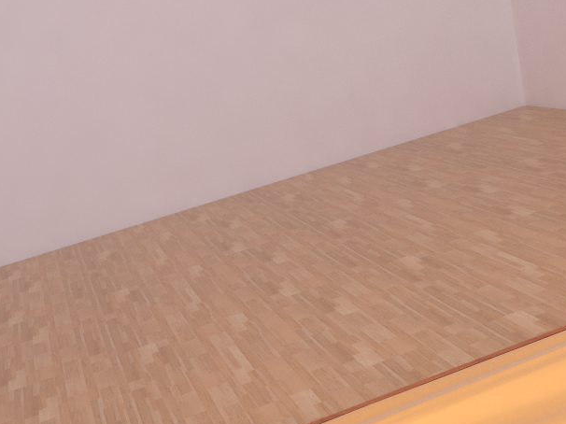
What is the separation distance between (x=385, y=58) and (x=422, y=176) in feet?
3.83

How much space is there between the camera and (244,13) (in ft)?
17.0

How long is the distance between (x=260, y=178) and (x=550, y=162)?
1.86 metres

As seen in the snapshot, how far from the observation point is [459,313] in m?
2.83

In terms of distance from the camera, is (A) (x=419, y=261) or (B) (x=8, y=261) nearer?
(A) (x=419, y=261)

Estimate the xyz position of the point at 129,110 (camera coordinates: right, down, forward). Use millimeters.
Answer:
(-932, -612, 5050)

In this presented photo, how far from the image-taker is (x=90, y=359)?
321cm

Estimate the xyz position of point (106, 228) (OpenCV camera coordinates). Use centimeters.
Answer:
(-109, 10, 513)

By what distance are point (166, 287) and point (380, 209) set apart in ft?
3.86

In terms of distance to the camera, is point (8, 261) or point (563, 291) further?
point (8, 261)

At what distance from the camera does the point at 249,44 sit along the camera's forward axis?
5213 millimetres

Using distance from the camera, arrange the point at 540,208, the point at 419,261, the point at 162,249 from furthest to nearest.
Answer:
the point at 162,249
the point at 540,208
the point at 419,261

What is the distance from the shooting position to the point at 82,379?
9.95ft

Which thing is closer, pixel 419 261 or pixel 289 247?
pixel 419 261

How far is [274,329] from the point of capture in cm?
307

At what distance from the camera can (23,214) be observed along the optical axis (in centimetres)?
496

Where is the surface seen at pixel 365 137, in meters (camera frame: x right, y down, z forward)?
(0.55, -0.49, 5.57)

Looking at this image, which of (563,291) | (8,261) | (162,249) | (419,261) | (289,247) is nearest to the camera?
(563,291)

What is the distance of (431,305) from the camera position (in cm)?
295

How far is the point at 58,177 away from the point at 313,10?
190cm

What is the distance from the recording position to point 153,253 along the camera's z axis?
446 cm

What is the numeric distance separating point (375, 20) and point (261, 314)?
9.28 ft

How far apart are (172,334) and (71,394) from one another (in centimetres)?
49
